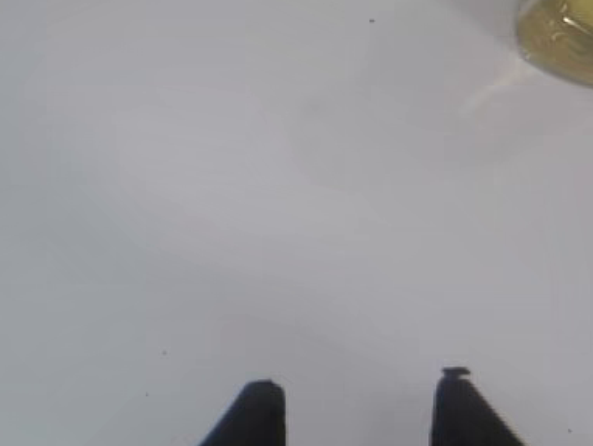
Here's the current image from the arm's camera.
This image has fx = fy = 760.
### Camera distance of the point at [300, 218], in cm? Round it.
Looks like 31 centimeters.

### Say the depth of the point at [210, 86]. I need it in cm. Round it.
Roughly 32 centimeters from the viewpoint.

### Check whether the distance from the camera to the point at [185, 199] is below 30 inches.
yes

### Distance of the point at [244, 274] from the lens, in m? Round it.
Estimated at 0.31 meters.

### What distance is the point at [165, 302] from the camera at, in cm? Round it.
Close to 31 centimeters.

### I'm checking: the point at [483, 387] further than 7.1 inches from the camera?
yes

